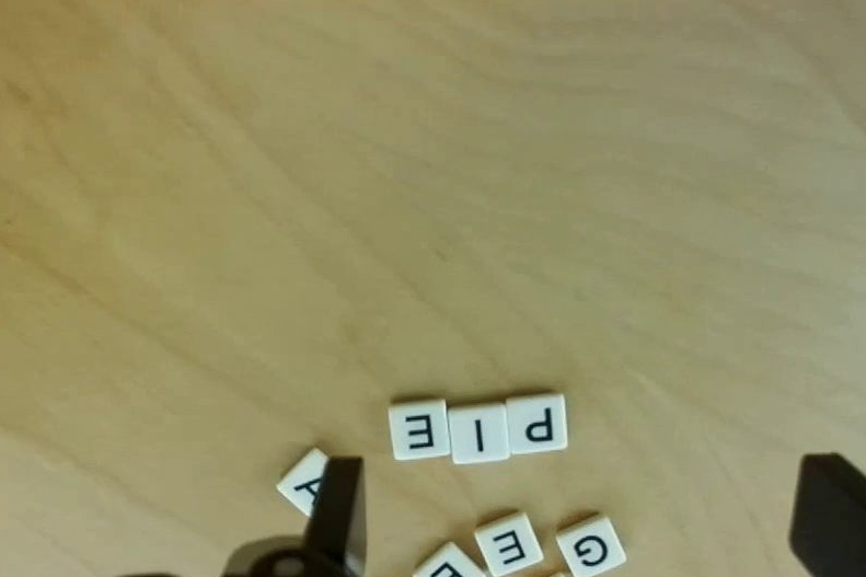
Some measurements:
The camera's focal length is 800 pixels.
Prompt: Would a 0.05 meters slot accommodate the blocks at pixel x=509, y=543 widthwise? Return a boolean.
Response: True

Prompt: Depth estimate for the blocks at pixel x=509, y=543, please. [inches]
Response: 11 inches from the camera.

